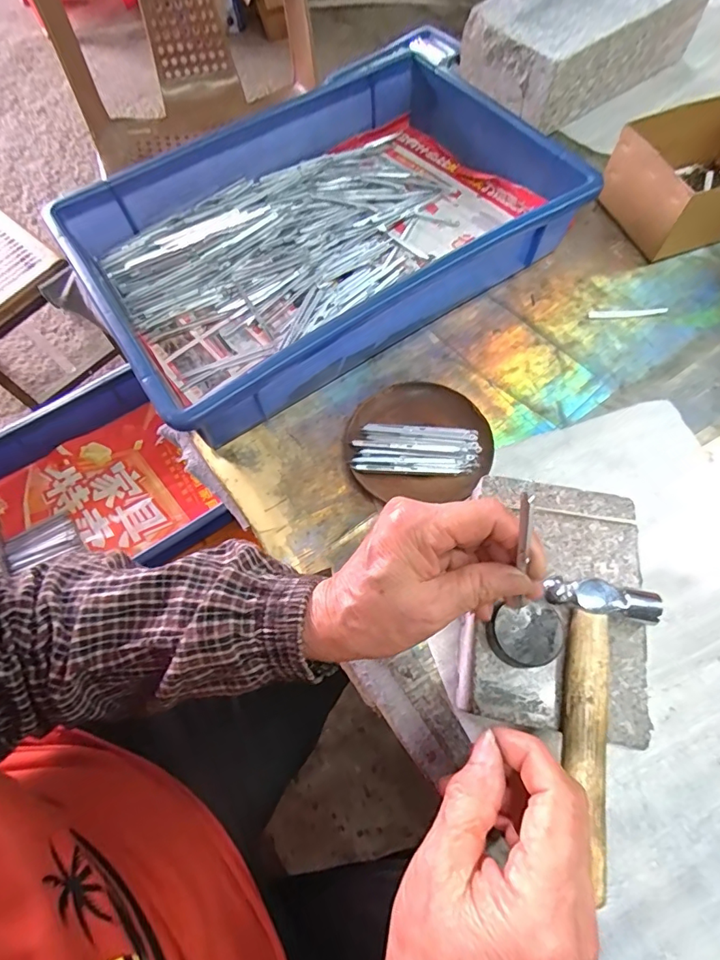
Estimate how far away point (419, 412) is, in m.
0.39
